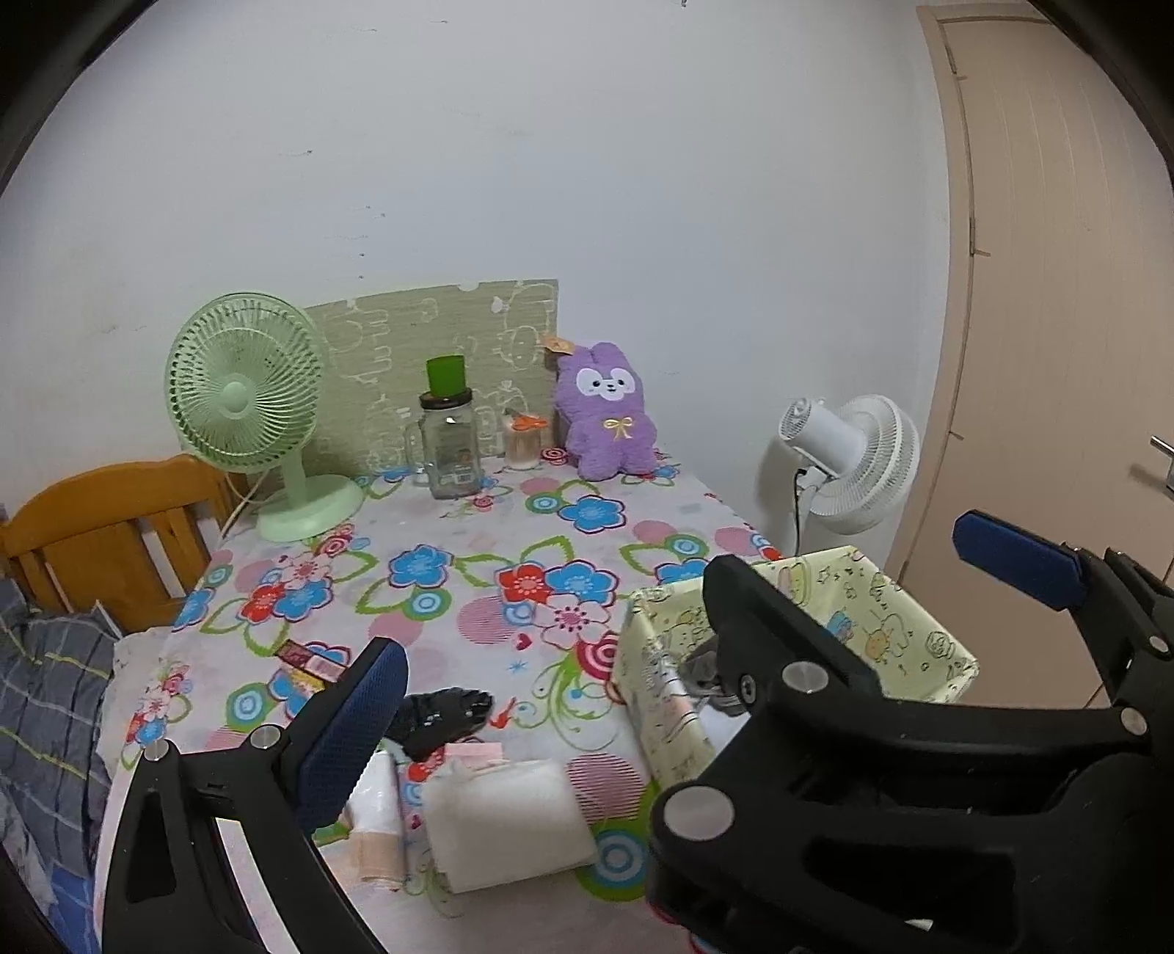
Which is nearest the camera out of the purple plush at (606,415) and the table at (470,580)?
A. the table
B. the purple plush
A.
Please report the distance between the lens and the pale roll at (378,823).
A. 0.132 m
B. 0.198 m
B.
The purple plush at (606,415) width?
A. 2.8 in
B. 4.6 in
B.
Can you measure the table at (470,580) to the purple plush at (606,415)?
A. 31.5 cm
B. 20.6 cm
A.
